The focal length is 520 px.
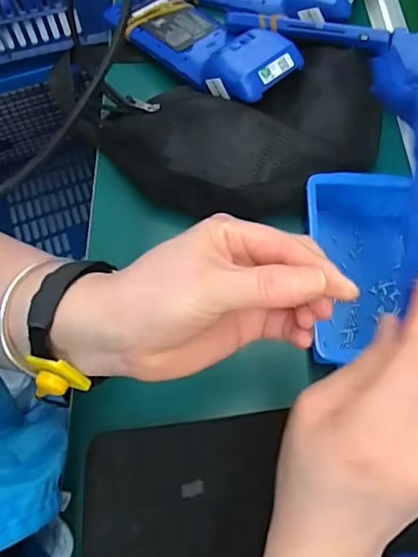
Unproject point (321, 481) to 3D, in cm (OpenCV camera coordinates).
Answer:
(4.7, 7.9, 23.6)

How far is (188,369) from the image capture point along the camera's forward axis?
288 millimetres

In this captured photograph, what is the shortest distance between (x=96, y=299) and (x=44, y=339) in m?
0.03

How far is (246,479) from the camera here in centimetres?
38.4

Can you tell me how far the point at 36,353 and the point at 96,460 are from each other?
13.8 cm

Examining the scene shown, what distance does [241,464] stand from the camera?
0.39 meters

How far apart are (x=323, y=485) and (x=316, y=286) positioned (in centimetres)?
7.9

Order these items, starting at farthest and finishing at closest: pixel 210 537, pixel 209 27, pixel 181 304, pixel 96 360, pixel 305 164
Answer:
pixel 209 27 → pixel 305 164 → pixel 210 537 → pixel 96 360 → pixel 181 304

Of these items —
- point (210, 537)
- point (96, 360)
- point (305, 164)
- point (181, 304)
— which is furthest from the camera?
point (305, 164)

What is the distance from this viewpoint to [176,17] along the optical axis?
50.6 centimetres

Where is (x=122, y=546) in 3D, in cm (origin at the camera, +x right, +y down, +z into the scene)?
(-5.2, 16.1, 38.0)

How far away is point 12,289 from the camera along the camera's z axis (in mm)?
295

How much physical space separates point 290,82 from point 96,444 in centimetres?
32.7

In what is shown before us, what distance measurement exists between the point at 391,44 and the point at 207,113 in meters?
0.18

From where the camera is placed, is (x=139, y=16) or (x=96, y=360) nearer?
(x=96, y=360)

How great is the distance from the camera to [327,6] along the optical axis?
491 millimetres

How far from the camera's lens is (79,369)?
0.29 metres

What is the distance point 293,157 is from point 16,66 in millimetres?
395

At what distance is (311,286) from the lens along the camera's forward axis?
0.24m

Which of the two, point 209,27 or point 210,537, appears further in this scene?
point 209,27

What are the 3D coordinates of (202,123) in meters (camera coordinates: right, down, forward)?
(-0.005, -0.132, 0.426)

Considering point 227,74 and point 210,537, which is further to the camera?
point 227,74

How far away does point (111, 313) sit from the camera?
26.3cm
